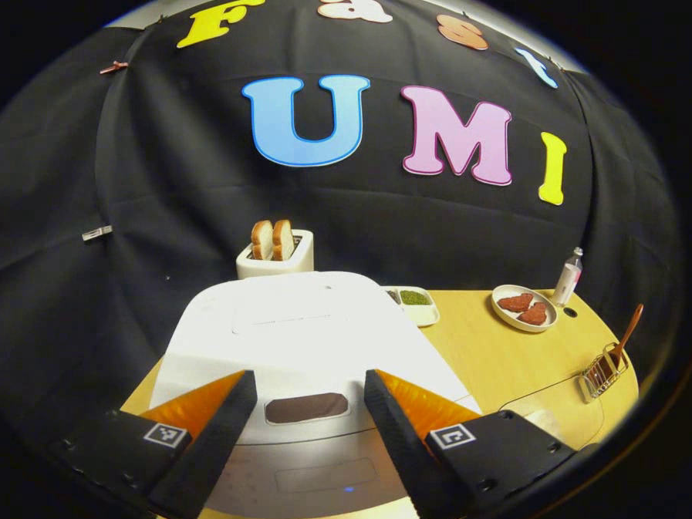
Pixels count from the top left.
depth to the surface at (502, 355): 39.1 centimetres
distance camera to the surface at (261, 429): 11.7 centimetres
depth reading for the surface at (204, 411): 8.3 centimetres
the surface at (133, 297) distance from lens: 56.8 centimetres
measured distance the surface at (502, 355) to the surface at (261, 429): 47.4 centimetres
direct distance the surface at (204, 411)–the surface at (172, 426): 2.1 centimetres
